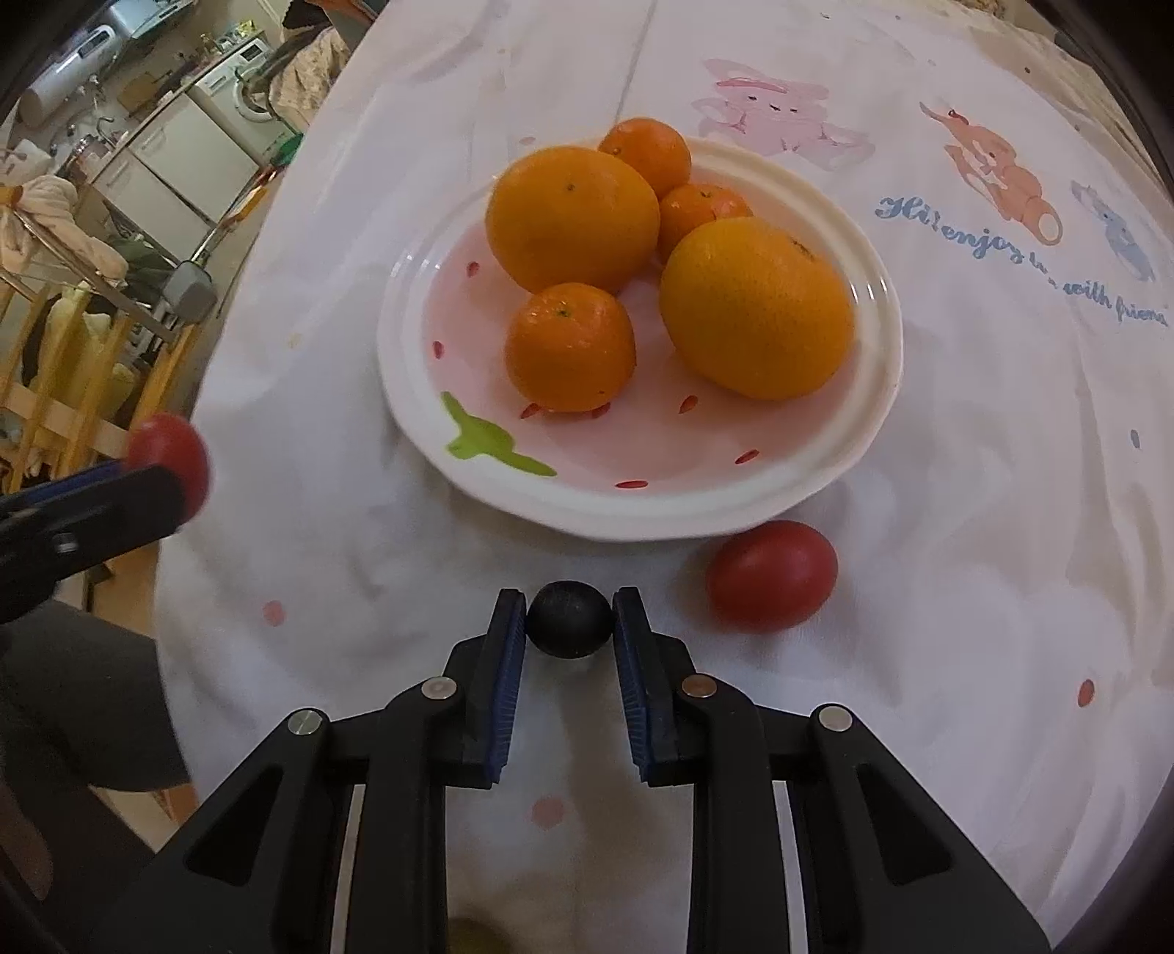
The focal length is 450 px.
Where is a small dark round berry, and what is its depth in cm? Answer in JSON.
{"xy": [571, 618], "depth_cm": 11.4}
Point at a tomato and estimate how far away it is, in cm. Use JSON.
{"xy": [771, 577], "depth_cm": 10.8}
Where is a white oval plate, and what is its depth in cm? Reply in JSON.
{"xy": [877, 293], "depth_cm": 12.6}
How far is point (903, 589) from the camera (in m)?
0.109
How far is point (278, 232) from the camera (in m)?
0.222
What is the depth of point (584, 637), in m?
0.114
